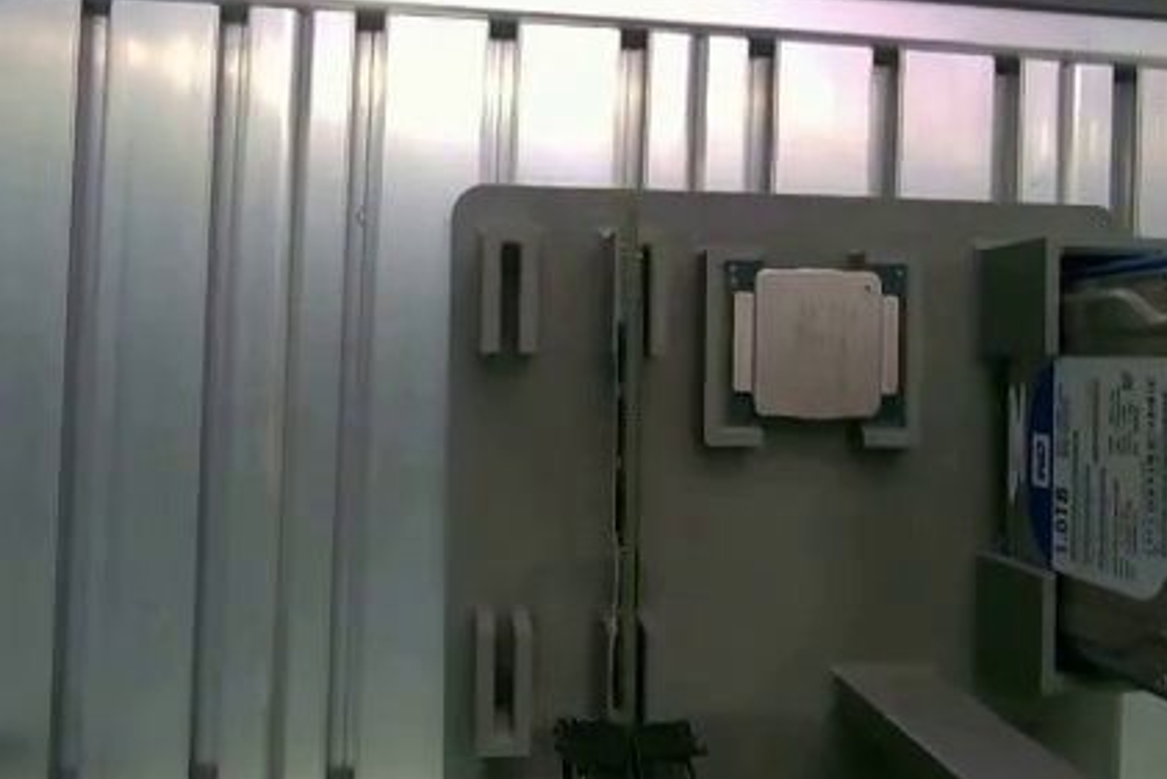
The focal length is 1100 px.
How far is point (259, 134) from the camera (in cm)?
32.3
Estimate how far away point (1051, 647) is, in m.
0.297
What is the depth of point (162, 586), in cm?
31.7
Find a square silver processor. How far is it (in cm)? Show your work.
Pixel: (819, 364)
Endpoints: (824, 270), (824, 419)
Apparent size = 419 − 270 = 149 px
True size ≈ 4.3 cm
Distance from the camera = focal length × true size ÷ apparent size = 1100 × 4.3 ÷ 149 = 31.7 cm
